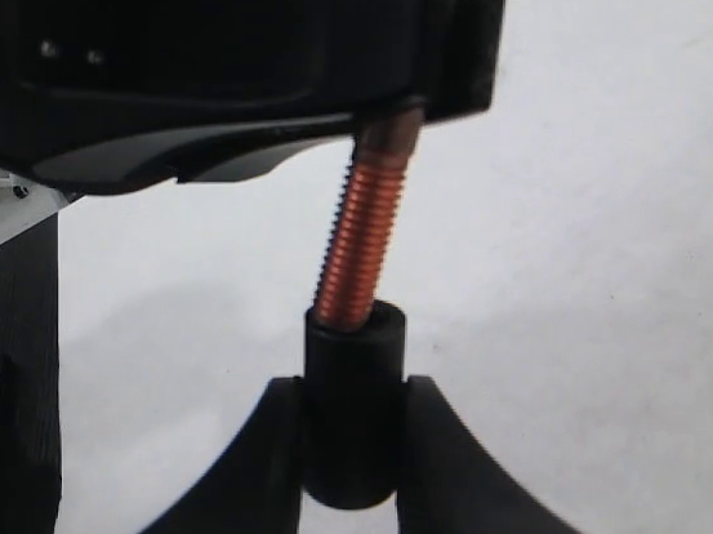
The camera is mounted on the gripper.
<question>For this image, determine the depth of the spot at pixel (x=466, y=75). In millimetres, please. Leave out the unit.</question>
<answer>82</answer>
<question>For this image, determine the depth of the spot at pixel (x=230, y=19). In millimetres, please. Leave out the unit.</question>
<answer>76</answer>
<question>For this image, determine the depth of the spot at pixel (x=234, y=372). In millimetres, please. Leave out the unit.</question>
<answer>339</answer>
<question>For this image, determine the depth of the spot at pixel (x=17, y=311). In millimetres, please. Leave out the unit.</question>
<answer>476</answer>
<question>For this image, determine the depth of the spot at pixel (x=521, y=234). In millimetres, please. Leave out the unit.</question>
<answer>331</answer>
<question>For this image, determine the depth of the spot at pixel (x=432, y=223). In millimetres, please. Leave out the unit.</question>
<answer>365</answer>
